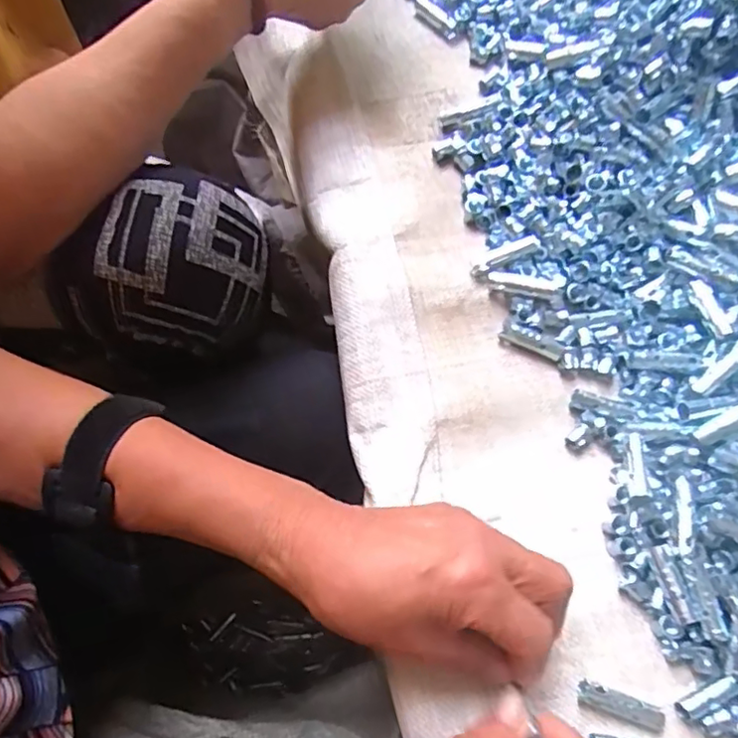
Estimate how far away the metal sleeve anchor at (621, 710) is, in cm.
29.0
